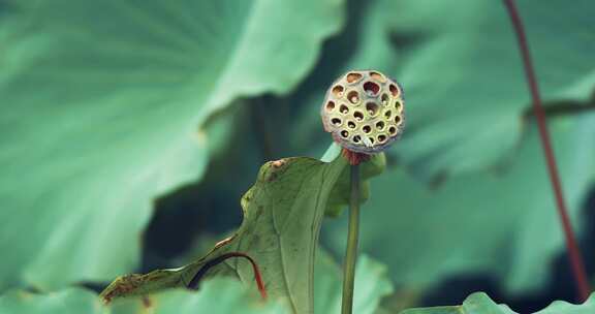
(1) How wide does the lotus seed pod seen at (364, 112) measure?
Solution: approximately 0.3 ft
